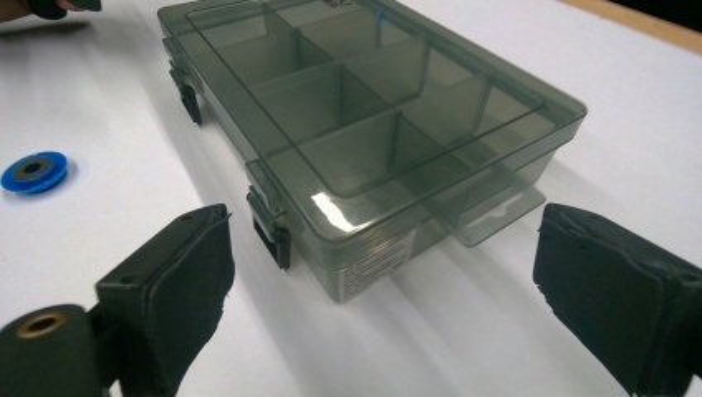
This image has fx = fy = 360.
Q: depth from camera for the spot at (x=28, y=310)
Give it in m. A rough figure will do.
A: 0.14
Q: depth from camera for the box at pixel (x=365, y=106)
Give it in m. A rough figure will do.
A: 0.18
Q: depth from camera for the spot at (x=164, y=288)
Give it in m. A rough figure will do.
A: 0.06
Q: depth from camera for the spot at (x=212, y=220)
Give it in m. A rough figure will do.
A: 0.08
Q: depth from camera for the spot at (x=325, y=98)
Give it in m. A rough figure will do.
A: 0.19
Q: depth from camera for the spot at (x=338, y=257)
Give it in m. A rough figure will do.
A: 0.11
